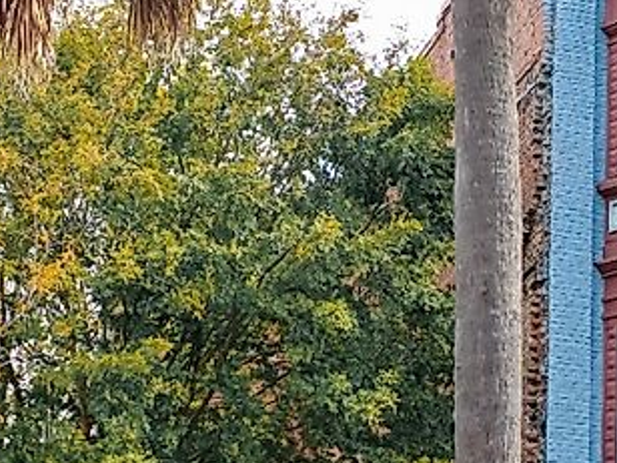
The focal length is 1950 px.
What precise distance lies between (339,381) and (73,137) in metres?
4.14

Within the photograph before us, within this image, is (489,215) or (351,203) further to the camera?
(351,203)

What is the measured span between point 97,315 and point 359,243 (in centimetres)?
319

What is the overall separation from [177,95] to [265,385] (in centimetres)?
372

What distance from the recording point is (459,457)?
9851 millimetres

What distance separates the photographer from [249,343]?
23995mm

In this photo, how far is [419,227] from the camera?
24062mm

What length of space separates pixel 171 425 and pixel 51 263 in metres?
3.33

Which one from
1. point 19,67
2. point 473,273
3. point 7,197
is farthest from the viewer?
point 7,197

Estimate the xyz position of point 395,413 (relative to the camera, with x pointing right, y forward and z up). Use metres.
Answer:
(1.06, 23.74, -2.22)

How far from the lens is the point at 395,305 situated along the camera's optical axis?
2382 cm

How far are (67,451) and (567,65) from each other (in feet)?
24.3

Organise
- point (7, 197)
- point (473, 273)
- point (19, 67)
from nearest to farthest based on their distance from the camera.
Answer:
point (473, 273) < point (19, 67) < point (7, 197)

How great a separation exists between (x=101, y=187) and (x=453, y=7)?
1167 centimetres

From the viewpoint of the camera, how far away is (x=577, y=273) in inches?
895

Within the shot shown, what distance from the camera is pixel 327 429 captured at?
2338 centimetres

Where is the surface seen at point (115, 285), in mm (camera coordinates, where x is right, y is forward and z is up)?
(-2204, 22582, -620)

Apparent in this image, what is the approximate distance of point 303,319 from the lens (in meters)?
23.2

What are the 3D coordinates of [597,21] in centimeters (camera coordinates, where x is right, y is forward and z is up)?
(352, 2355, 256)

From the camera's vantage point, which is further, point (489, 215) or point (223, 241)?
point (223, 241)

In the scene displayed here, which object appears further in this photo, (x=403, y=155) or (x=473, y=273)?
(x=403, y=155)

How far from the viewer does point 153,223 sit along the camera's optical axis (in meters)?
22.7

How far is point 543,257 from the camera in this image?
2290 cm
